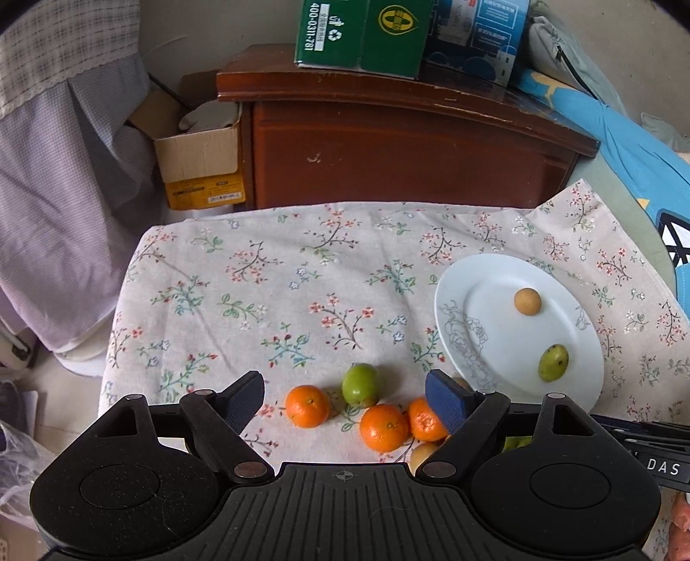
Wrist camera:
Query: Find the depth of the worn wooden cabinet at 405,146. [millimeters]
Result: ~322 millimetres
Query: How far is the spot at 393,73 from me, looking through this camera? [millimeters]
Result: ~245 millimetres
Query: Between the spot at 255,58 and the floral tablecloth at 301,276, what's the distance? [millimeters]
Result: ~272 millimetres
